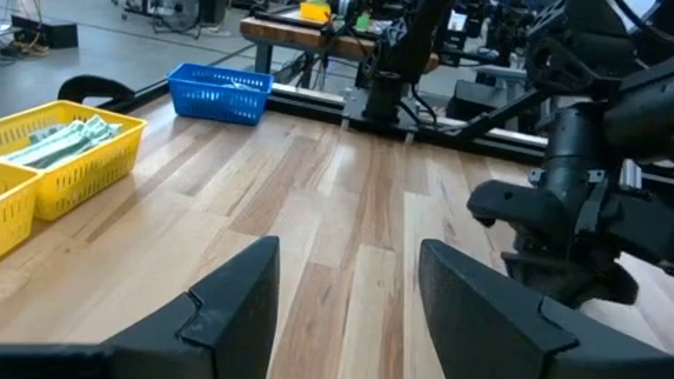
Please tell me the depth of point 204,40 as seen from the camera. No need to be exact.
~397 cm
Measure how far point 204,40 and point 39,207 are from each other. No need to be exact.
~397 cm
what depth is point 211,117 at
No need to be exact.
~66 cm
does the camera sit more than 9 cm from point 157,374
No
